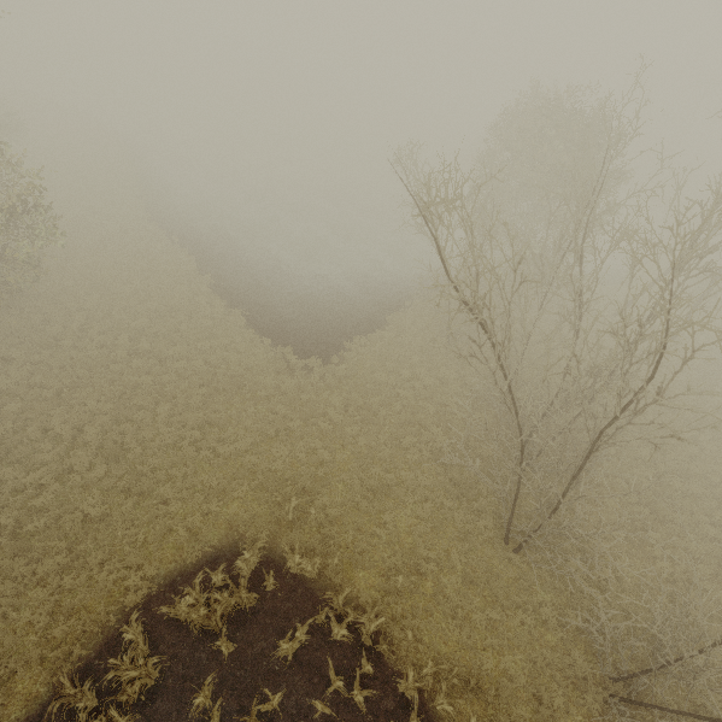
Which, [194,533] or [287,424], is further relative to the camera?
[287,424]

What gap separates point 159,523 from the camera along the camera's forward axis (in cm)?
1258

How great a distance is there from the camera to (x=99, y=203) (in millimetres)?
29535

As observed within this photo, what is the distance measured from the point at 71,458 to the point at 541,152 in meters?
26.0

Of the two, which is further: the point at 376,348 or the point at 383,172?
the point at 383,172

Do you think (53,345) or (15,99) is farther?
(15,99)

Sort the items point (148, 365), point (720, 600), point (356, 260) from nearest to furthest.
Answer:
point (720, 600) → point (148, 365) → point (356, 260)

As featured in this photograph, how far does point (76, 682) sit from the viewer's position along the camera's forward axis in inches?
368

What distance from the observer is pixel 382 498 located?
1438 centimetres

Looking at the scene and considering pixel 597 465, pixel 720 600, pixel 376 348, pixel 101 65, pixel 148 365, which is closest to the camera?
pixel 720 600

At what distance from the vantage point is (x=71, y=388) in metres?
16.2

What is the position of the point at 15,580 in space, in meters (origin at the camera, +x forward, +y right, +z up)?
(11.29, -10.06, -6.39)

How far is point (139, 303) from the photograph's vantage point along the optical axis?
21.2 m

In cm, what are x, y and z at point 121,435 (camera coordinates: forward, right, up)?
(1489, -917, -287)

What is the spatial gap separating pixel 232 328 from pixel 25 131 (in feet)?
87.9

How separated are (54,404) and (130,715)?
11408mm

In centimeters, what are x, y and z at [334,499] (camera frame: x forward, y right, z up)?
(1422, -98, -515)

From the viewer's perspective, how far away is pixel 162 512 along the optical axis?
42.3ft

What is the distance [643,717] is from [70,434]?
2057 centimetres
